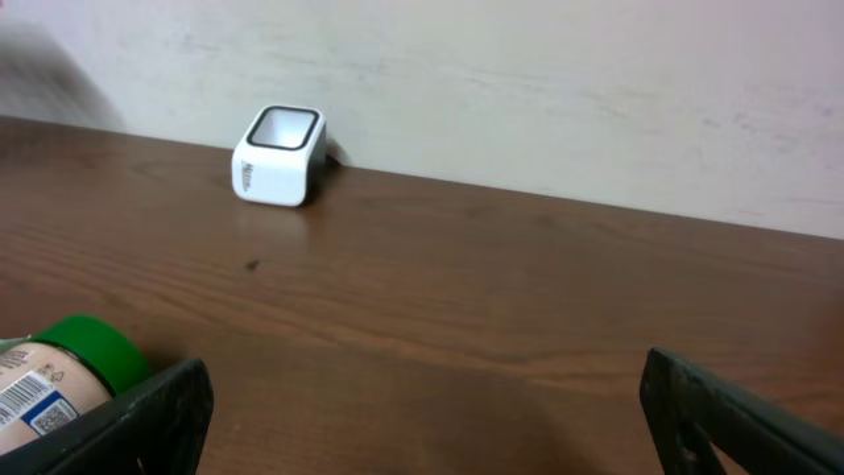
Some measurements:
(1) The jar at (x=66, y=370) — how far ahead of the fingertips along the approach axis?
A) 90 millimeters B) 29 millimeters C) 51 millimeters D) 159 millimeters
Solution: A) 90 millimeters
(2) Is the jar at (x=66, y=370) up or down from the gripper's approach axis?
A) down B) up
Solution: A) down
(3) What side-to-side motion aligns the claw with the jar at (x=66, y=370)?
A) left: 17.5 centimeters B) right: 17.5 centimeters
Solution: A) left: 17.5 centimeters
